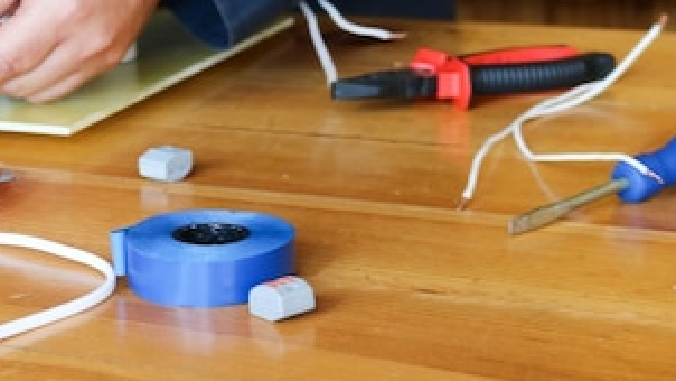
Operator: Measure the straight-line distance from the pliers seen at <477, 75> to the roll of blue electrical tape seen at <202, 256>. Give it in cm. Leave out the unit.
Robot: 34.6
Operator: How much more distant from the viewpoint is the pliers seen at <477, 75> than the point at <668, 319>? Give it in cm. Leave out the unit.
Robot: 32.3
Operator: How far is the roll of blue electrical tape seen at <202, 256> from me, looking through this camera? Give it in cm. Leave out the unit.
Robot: 115.8
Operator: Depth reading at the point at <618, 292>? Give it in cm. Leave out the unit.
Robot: 115.4
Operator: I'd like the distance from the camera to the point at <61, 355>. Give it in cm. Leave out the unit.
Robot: 111.5
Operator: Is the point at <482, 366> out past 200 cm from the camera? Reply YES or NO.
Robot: NO
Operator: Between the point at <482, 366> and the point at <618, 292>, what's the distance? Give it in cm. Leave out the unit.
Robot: 10.2
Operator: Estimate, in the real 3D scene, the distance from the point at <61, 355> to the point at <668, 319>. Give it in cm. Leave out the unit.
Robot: 26.6
